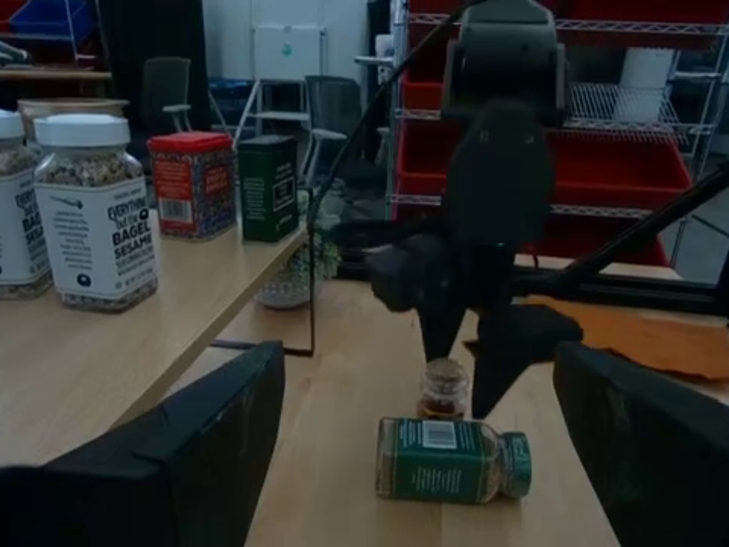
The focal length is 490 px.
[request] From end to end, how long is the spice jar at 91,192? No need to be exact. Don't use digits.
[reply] Four inches
